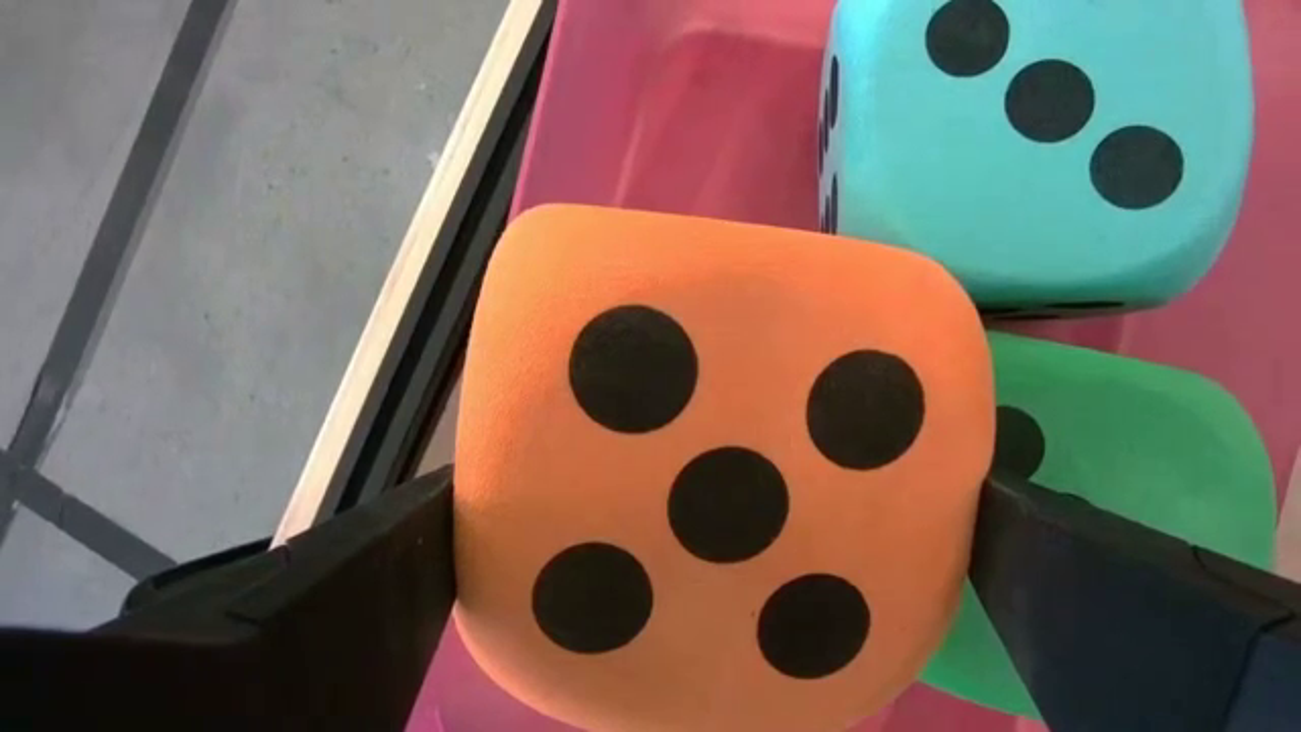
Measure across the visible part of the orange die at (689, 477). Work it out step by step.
Actual size ≈ 7.7 cm
Edge pixels: (457, 456), (975, 504)
Size in pixels = sqrt((975 - 457)^2 + (504 - 456)^2) = 520 px
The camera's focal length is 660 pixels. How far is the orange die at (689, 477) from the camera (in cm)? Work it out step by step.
Distance from the camera = focal length * actual size / size in pixels = 660 * 7.7 / 520 = 9.8 cm
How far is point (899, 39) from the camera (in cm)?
14.0
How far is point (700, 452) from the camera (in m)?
0.094
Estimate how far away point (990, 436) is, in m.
0.098
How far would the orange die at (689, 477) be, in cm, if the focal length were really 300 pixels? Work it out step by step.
Distance from the camera = focal length * actual size / size in pixels = 300 * 7.7 / 520 = 4.4 cm
